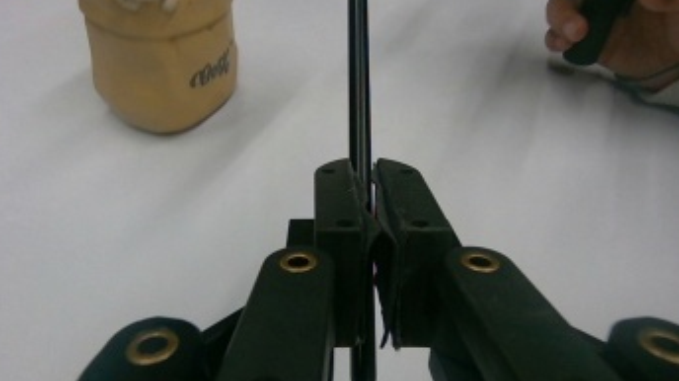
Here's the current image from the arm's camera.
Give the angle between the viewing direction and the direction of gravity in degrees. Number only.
42

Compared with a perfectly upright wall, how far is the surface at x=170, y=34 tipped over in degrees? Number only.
1

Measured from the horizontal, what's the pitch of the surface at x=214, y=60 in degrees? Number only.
89

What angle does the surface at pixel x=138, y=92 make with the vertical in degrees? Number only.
10

